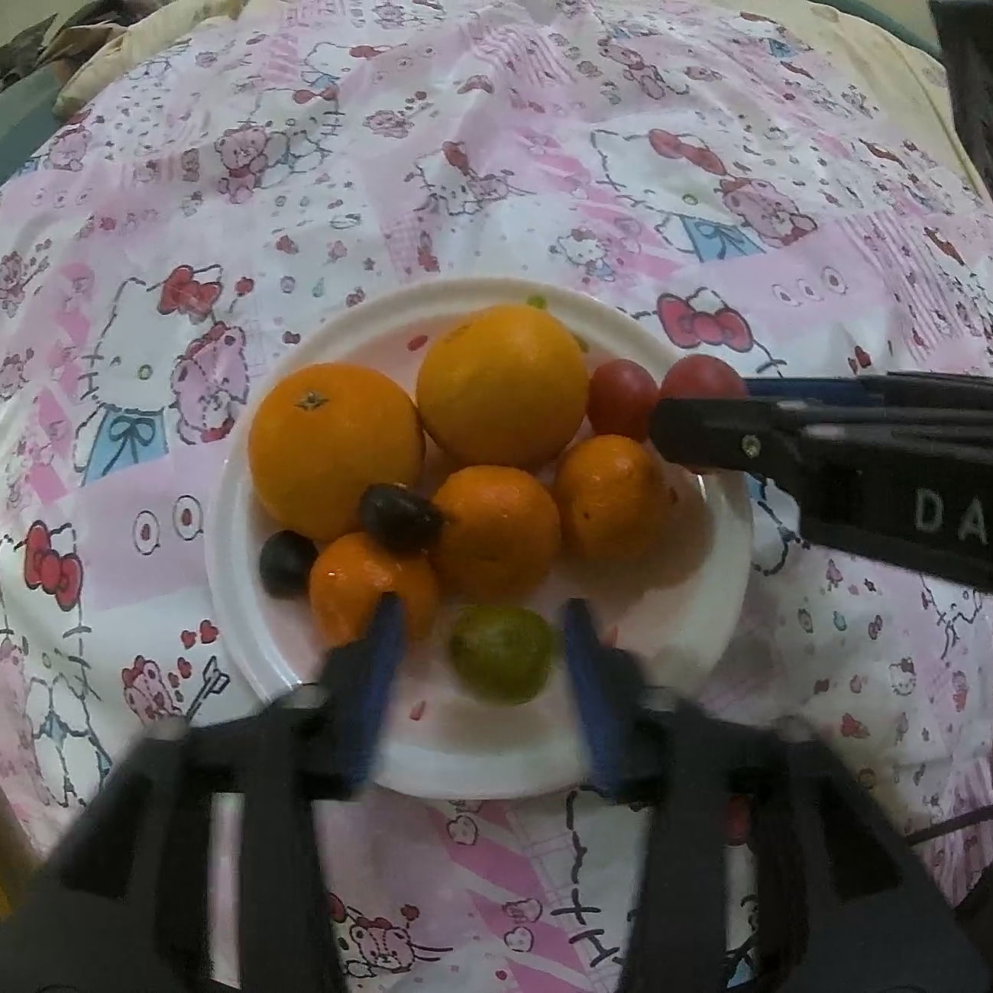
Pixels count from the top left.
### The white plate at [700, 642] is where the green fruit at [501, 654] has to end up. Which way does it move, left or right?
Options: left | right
right

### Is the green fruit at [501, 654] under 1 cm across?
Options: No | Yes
No

